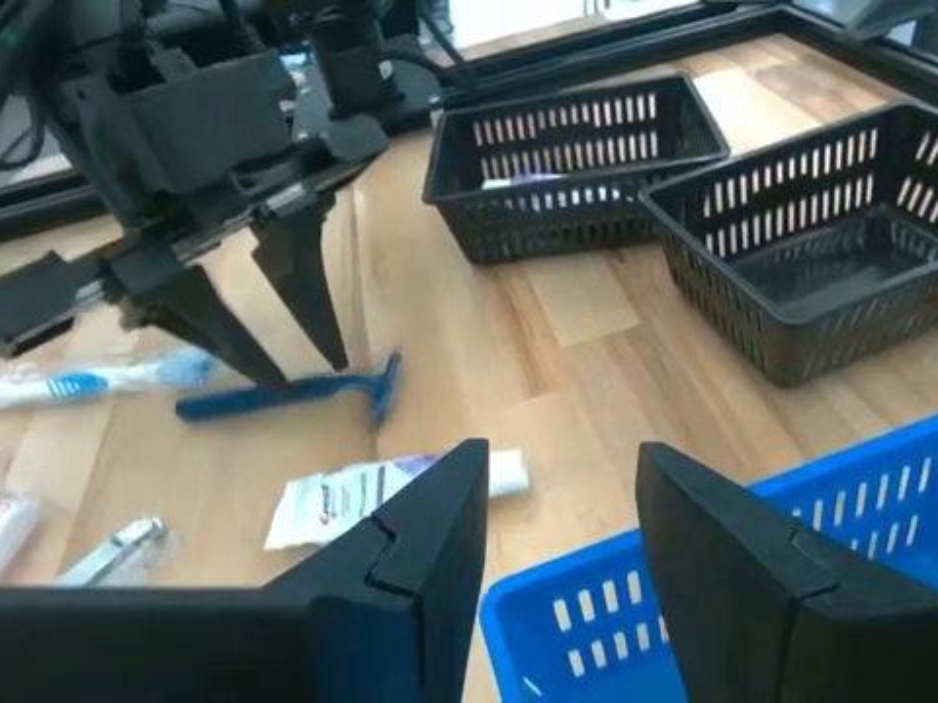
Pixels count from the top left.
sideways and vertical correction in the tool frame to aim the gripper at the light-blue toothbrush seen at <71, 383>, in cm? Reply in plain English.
It's 24.8 cm to the left and 7.6 cm down.
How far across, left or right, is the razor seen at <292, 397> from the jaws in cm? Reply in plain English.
Around 12.0 cm to the left.
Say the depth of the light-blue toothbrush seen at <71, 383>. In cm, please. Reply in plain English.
33.6 cm from the camera.
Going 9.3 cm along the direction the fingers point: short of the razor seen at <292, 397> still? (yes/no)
yes
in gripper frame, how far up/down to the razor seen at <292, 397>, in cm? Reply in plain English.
The up/down offset of the razor seen at <292, 397> from the tool axis, in the gripper's own frame, is 7.3 cm down.
